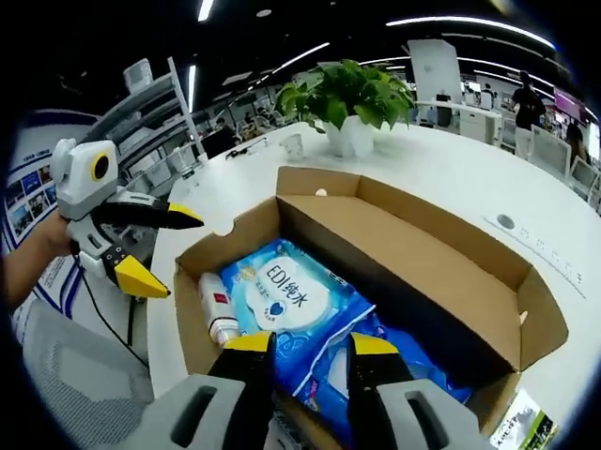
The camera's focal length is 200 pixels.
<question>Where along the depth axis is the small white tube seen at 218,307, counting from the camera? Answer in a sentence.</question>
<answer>The small white tube seen at 218,307 is at a depth of 18.2 centimeters.</answer>
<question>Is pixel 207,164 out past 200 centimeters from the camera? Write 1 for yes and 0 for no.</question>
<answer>0</answer>
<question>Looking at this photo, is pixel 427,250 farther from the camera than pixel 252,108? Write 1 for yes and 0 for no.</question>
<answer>0</answer>
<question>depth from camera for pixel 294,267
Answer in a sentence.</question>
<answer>Pixel 294,267 has a depth from the camera of 21.9 centimeters.</answer>
